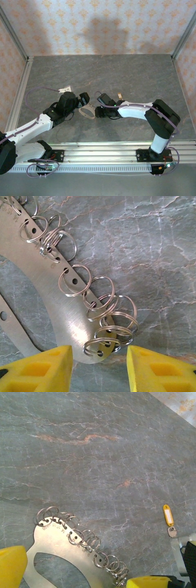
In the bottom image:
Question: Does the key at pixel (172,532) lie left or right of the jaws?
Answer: Right

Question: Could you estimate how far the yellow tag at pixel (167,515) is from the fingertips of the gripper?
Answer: About 29.3 centimetres

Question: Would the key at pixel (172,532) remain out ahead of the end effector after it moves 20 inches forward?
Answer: No

